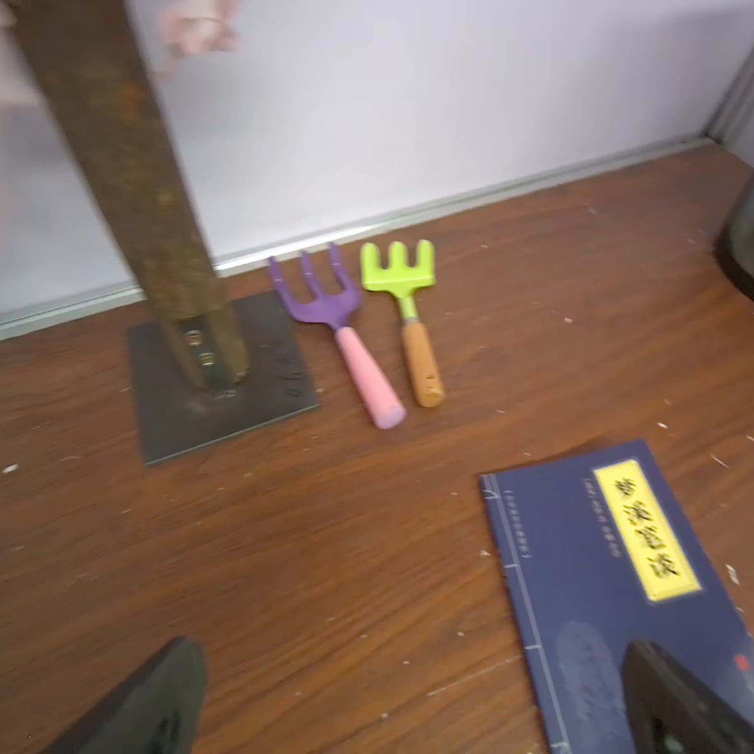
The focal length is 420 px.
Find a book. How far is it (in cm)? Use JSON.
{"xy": [593, 575], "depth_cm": 29.7}
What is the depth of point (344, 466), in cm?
33.6
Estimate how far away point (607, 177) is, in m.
0.574
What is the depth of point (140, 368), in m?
0.375
